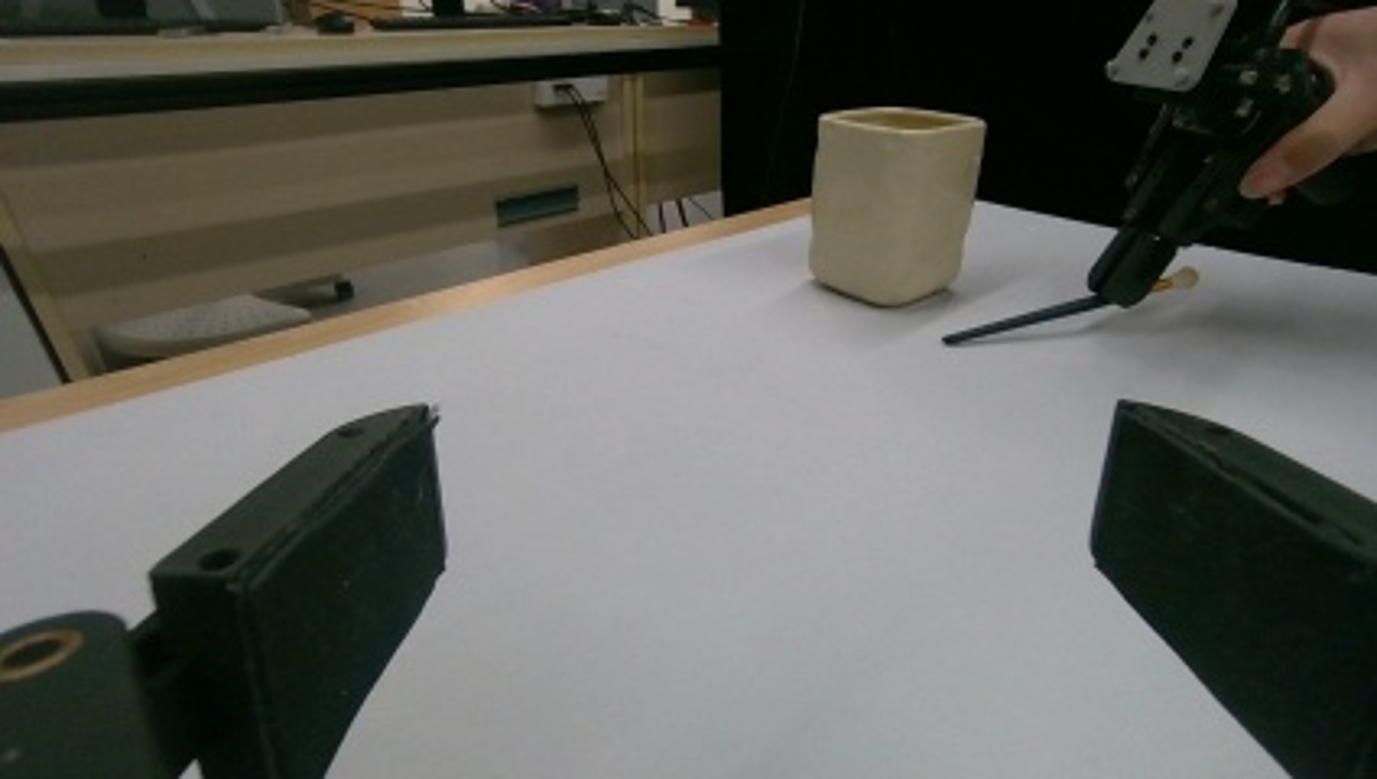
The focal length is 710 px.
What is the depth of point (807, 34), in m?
1.316
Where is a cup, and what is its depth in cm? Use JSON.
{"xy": [894, 202], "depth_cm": 40.6}
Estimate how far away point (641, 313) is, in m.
0.442
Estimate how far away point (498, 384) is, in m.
0.361
